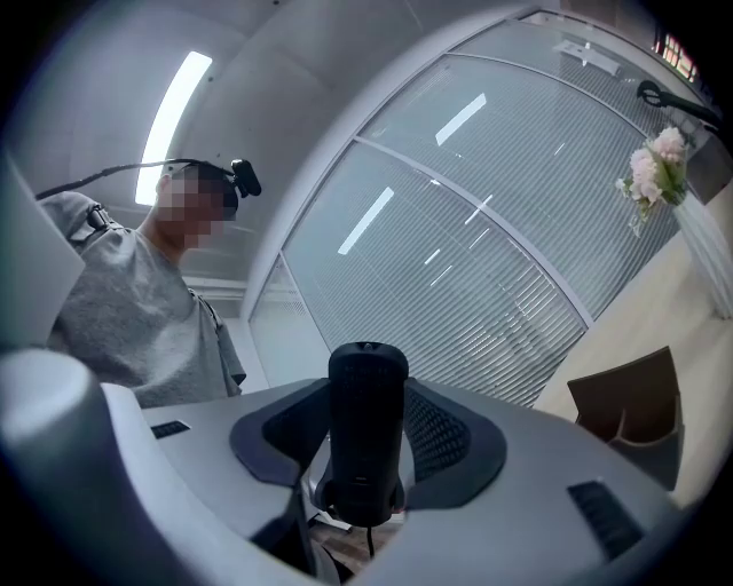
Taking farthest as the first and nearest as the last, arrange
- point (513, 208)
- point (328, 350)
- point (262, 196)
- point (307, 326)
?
point (262, 196), point (307, 326), point (328, 350), point (513, 208)

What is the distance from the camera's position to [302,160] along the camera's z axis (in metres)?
1.314

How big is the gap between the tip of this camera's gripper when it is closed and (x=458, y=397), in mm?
63

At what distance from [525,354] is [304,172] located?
75.24 inches

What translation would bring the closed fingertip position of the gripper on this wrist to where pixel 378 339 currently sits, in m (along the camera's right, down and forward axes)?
(0.057, 0.170, 0.756)

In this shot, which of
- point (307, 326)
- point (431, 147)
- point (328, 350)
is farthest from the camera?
point (307, 326)

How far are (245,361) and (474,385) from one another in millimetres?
2069

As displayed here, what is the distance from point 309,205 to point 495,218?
4.060ft

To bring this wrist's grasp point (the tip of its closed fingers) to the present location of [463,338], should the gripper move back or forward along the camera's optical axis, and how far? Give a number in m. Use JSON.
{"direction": "forward", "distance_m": 0.530}

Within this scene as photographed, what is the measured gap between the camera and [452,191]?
0.658 m

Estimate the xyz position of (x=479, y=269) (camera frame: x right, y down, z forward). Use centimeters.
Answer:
(43.3, -10.1, 61.0)

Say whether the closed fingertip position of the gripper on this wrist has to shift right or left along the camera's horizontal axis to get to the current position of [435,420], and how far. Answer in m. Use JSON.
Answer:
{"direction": "right", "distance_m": 0.035}

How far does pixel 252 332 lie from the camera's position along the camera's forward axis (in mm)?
1813

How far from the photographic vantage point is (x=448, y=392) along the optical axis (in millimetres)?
72

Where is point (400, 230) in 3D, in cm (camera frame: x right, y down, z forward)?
(15.4, -31.6, 81.1)

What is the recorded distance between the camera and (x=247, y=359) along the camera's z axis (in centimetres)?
162.0

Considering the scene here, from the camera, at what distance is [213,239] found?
151.3 centimetres

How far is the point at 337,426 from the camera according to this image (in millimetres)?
92

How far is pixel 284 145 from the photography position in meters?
1.294

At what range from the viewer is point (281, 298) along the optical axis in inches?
56.26

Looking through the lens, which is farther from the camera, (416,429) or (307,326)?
(307,326)

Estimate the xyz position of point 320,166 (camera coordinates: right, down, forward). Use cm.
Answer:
(-38.9, -103.4, 117.9)

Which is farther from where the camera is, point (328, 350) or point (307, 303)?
point (307, 303)

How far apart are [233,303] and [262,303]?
26.17 inches

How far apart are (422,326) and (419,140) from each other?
0.980m

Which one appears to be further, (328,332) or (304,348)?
(304,348)

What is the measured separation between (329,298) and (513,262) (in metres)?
0.964
